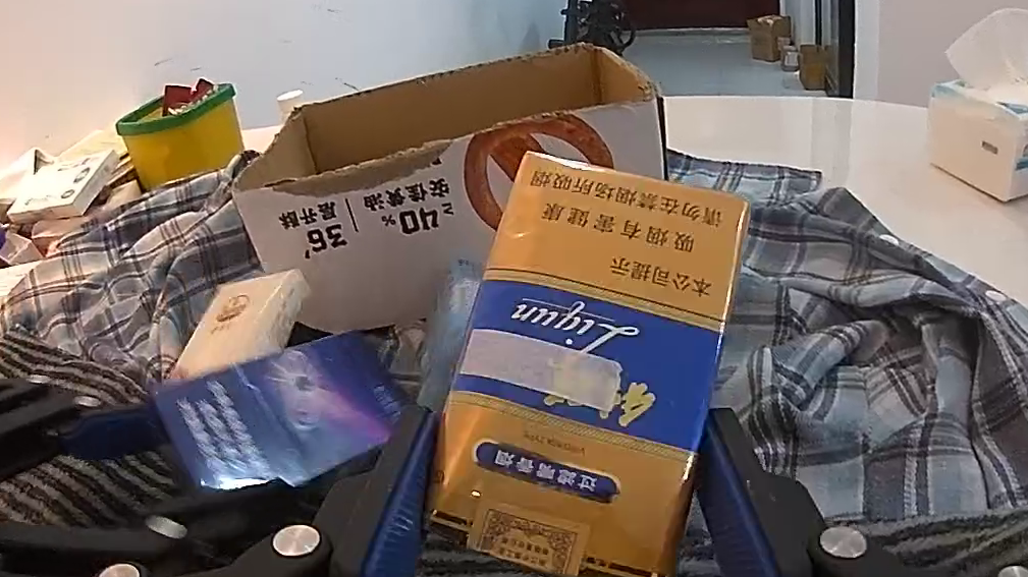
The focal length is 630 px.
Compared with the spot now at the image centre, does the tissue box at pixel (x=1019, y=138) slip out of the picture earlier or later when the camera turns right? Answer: Later.
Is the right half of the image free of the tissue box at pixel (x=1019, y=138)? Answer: No.
